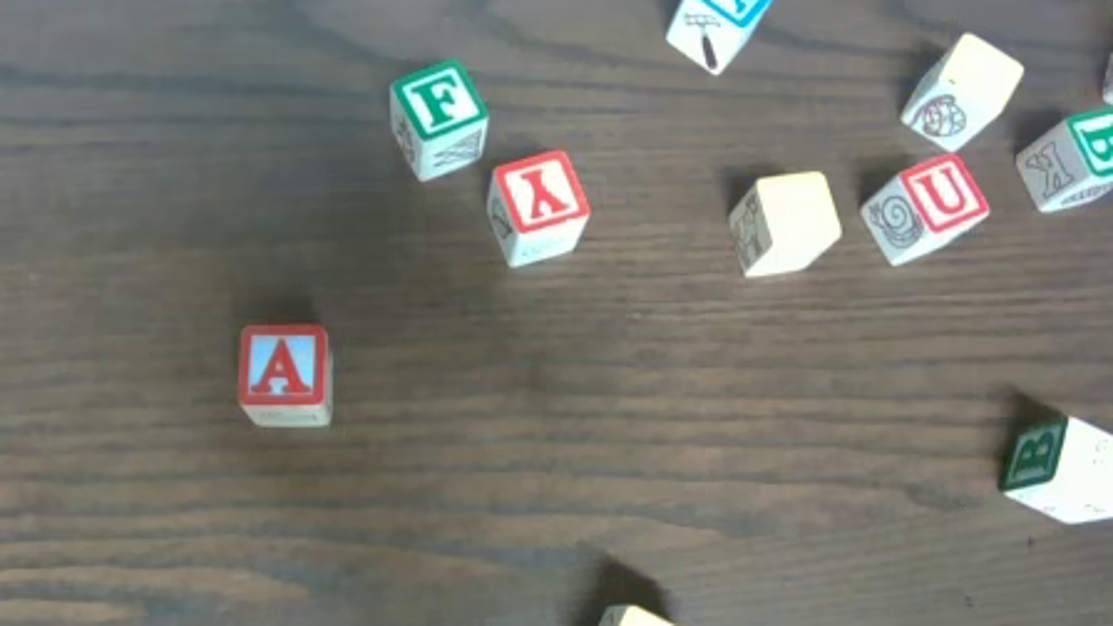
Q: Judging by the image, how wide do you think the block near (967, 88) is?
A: 3.4 cm
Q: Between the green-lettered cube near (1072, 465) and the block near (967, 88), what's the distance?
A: 16.5 cm
